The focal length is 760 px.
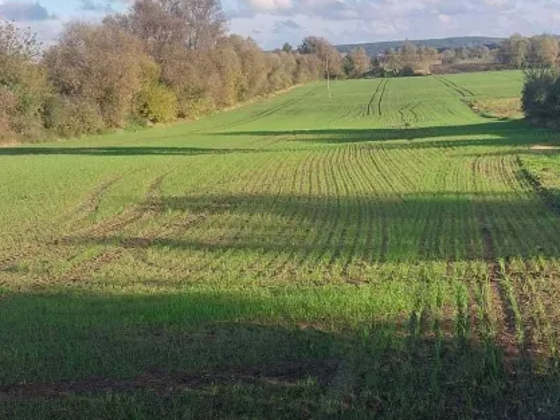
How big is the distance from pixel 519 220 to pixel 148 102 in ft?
192

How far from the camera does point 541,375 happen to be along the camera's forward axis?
23.1 feet

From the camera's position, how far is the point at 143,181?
26.0m

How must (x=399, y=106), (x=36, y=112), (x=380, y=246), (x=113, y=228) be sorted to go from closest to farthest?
(x=380, y=246) → (x=113, y=228) → (x=36, y=112) → (x=399, y=106)

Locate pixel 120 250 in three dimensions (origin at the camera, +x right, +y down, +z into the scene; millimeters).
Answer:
(-3129, 788, 14926)

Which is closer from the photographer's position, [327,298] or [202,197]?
[327,298]

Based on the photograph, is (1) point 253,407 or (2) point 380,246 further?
(2) point 380,246

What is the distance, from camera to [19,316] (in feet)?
33.2

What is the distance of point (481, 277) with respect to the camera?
432 inches

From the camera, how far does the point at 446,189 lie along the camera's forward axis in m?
20.2

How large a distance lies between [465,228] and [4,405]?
10.1 metres

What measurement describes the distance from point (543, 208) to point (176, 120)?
209 ft

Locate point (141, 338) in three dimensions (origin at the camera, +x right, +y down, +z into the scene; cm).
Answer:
(-158, 147, 872)

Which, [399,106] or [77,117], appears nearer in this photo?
[77,117]

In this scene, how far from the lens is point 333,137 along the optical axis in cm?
4578

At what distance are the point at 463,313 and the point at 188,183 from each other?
16.8m

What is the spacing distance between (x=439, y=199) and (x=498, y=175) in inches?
207

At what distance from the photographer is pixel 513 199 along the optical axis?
1834cm

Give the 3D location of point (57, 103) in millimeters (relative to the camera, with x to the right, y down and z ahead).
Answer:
(-16764, -7980, 57227)

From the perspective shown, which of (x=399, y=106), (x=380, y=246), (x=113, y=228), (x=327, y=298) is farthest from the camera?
(x=399, y=106)

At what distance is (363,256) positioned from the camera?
1285 cm

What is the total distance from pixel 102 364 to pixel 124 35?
213 feet

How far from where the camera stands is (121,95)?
206ft
